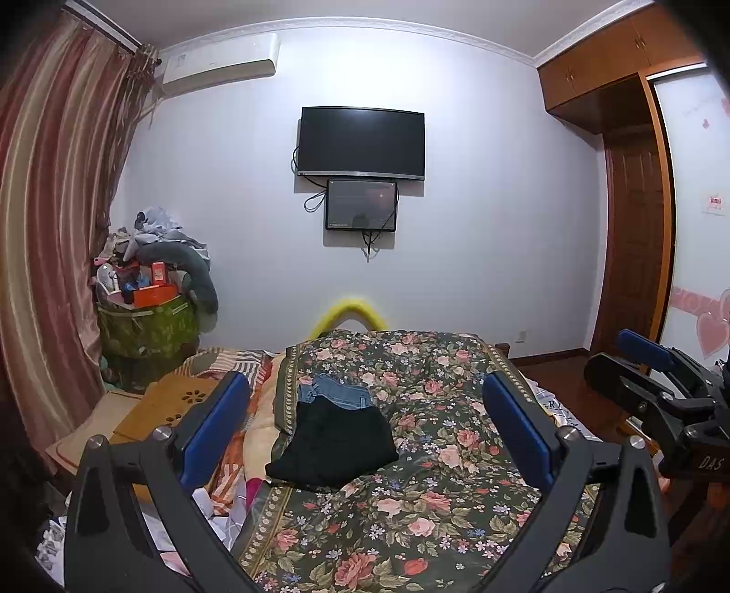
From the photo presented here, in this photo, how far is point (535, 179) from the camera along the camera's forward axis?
162.8cm

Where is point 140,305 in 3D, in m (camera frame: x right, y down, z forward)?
(-1.178, 0.060, 1.107)

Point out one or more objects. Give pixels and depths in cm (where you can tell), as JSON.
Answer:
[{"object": "curtains", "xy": [54, 227]}, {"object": "green bin", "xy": [145, 328], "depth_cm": 113.8}, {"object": "floral bedspread", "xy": [434, 493], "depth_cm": 35.2}, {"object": "TV", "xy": [361, 141], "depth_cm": 142.7}, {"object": "wooden wardrobe", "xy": [634, 227]}]

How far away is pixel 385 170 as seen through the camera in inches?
58.13

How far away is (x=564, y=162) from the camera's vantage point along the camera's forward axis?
1.616 m

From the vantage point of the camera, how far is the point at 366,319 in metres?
1.718

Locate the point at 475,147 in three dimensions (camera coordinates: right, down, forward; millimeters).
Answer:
(708, -952, 1548)

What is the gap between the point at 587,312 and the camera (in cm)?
194.4

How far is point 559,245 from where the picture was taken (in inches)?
69.36

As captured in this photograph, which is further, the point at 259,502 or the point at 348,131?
the point at 348,131

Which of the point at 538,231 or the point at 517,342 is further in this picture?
the point at 517,342

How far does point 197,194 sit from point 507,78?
7.652 feet

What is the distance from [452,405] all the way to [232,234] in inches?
59.72

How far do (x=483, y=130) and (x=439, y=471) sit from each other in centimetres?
190.4

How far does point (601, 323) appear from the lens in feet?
5.900

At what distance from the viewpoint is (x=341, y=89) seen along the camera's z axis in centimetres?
139.5

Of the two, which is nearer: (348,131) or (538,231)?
(348,131)

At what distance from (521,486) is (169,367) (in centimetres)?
164.5
